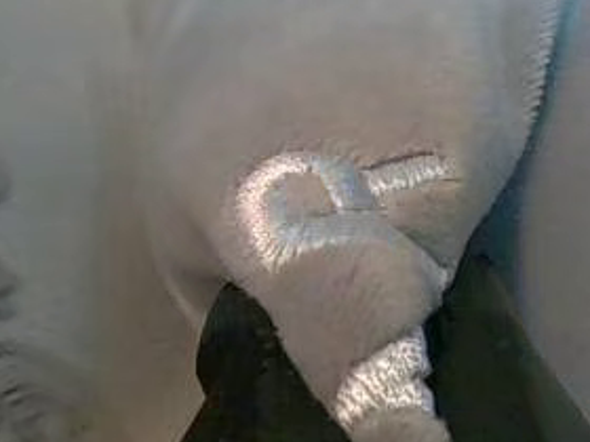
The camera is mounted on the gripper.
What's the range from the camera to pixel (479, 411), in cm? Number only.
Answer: 6.7
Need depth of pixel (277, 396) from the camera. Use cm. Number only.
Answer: 6.8
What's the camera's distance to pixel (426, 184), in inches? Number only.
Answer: 2.9
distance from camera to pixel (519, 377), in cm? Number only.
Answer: 7.0
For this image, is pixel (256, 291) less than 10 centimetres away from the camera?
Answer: Yes.
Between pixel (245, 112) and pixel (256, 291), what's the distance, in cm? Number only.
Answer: 2.1
